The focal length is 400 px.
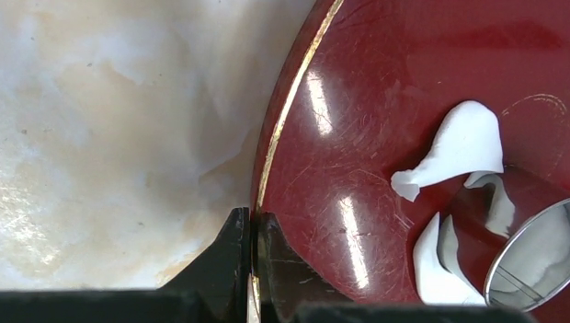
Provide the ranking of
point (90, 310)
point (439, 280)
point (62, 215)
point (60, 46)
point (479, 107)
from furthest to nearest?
point (439, 280) → point (479, 107) → point (62, 215) → point (60, 46) → point (90, 310)

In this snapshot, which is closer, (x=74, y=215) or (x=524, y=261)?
(x=74, y=215)

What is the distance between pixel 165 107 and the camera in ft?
0.425

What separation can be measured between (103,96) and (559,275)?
212 mm

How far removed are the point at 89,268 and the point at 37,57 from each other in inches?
3.08

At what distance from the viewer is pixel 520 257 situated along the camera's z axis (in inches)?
7.56

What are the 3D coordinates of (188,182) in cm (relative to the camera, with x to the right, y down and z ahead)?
(-3.6, 0.8, 14.5)

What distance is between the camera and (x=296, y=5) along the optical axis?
13.4 cm

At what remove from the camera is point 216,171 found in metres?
0.148

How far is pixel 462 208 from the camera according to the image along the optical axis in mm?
189

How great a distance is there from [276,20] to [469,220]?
124mm

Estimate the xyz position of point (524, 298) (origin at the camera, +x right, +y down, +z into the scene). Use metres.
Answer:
(0.112, 0.065, 0.193)

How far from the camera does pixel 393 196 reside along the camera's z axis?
0.181 m

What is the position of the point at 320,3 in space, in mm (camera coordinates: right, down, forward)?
(11, -51, 129)

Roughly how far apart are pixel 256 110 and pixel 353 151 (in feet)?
0.143

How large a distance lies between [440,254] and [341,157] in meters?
0.078

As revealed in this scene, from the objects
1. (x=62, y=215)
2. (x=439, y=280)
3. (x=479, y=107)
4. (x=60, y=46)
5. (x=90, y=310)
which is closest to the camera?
(x=90, y=310)

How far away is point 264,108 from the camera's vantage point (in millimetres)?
145

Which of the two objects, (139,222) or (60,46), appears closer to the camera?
(60,46)

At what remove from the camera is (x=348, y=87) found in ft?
0.486

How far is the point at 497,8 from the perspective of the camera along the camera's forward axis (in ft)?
0.529

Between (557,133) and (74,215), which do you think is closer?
(74,215)

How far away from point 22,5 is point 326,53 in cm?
9.2
